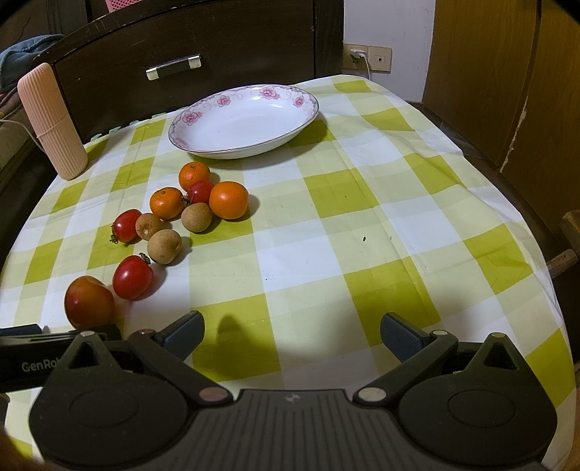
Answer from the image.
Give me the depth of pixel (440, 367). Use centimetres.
Roughly 7.0cm from the viewpoint.
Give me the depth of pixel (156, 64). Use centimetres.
Roughly 31.6cm from the viewpoint.
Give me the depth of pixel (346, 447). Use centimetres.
Roughly 4.0cm from the viewpoint.
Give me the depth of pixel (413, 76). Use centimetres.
Roughly 74.1cm from the viewpoint.
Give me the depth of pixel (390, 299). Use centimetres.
Roughly 17.8cm from the viewpoint.
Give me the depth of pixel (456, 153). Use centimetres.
Roughly 27.2cm from the viewpoint.
